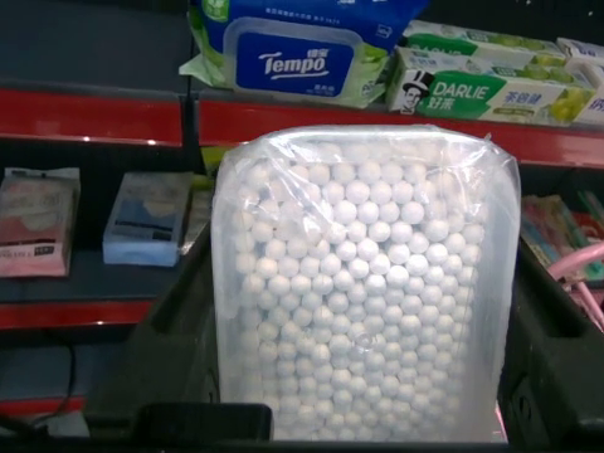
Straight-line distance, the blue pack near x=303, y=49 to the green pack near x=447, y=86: 14.9 centimetres.
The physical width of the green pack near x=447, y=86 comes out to 5.5 centimetres.
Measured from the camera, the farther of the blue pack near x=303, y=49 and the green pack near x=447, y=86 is the green pack.
